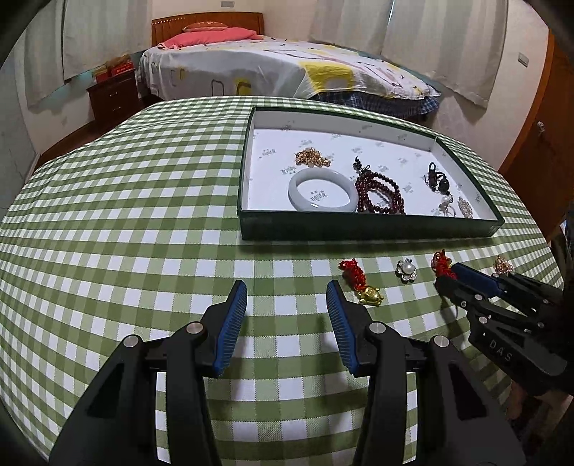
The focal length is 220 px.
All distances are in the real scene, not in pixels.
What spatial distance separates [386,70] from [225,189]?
1276mm

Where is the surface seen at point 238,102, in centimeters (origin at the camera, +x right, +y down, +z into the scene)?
(-10.7, -28.2, 41.7)

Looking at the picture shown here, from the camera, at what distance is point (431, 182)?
25.6 centimetres

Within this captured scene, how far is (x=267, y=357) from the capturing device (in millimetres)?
120

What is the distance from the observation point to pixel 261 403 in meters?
0.100

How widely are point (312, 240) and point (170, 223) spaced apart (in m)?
0.124

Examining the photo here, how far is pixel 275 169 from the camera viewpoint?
0.770ft

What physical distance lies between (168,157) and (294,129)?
0.181 metres

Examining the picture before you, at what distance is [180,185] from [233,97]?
0.355 meters

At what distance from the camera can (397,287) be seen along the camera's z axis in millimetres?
159

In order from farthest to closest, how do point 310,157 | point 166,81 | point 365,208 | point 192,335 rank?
point 166,81
point 310,157
point 365,208
point 192,335

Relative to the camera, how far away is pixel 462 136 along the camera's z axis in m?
1.179

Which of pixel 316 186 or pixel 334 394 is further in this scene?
pixel 316 186

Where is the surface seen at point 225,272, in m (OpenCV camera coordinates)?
(-0.044, 0.030, 0.154)

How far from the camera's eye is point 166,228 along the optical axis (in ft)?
0.565

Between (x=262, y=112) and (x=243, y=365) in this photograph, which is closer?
(x=243, y=365)

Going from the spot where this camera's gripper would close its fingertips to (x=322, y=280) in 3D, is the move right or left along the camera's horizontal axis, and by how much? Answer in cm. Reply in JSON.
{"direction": "right", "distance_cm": 2.6}

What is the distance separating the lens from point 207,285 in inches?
5.75

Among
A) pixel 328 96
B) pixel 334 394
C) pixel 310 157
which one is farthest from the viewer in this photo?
pixel 328 96

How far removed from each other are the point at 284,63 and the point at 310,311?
577 millimetres

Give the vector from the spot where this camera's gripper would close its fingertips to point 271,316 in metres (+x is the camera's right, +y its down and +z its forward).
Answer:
(-0.010, 0.021, 0.007)

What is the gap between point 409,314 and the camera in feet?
0.473

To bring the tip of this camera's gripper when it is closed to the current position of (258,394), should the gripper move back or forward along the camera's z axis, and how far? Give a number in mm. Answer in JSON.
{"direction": "back", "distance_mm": 27}

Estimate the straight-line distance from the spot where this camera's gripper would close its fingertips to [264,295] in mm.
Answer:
24

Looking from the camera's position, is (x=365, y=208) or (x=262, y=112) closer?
(x=365, y=208)

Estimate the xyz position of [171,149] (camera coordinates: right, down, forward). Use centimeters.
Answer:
(-15.5, -11.0, 25.2)

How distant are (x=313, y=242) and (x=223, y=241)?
0.073m
